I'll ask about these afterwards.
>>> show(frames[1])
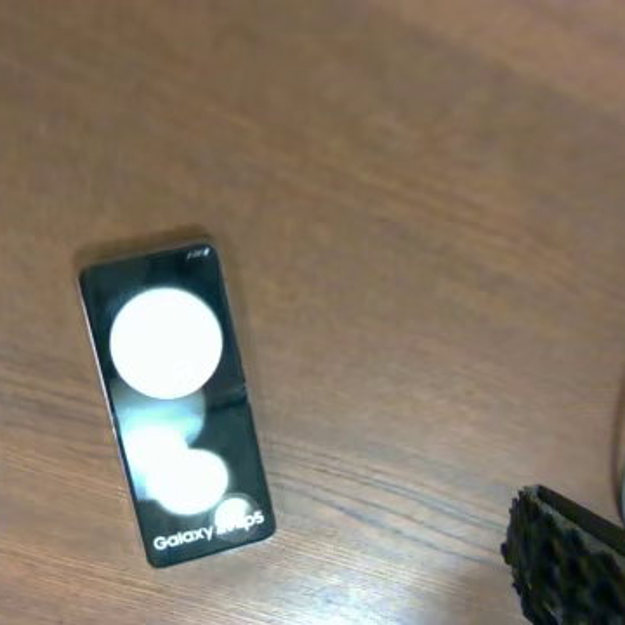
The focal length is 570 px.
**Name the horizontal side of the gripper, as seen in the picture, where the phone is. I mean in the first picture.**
left

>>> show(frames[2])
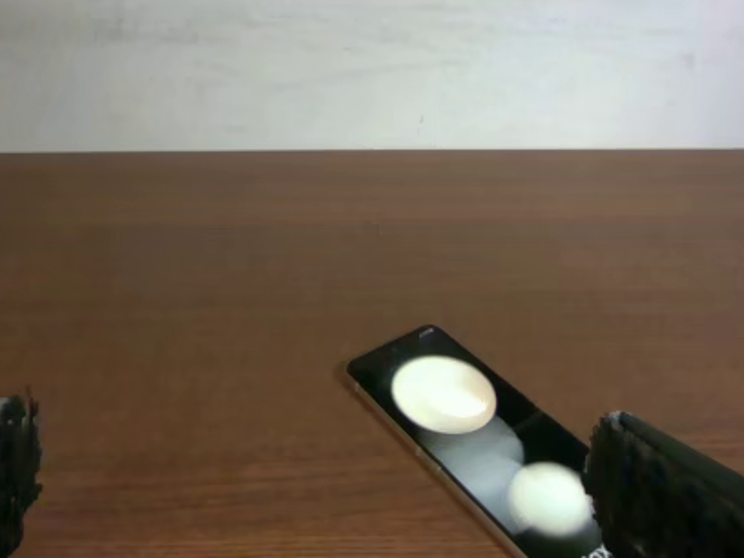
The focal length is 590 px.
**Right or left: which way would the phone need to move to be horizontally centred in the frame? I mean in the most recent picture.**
left

